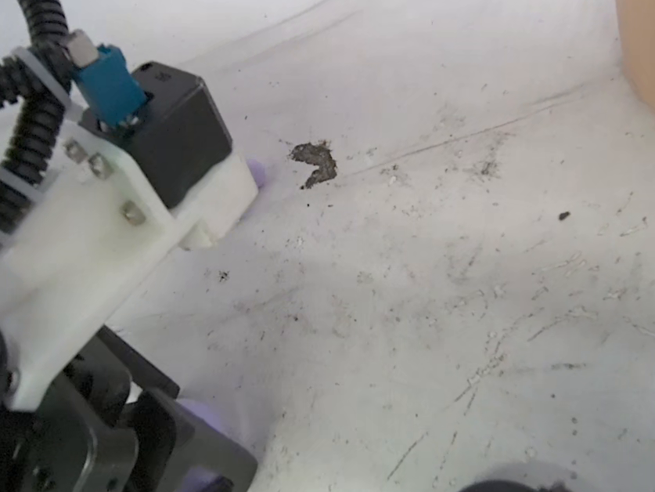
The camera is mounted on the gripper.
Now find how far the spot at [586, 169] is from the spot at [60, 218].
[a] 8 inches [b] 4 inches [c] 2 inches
a
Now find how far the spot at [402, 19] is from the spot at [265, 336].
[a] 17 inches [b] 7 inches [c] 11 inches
b
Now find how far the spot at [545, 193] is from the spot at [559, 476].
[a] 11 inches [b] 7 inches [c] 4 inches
c
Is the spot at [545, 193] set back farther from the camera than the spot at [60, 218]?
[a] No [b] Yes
b
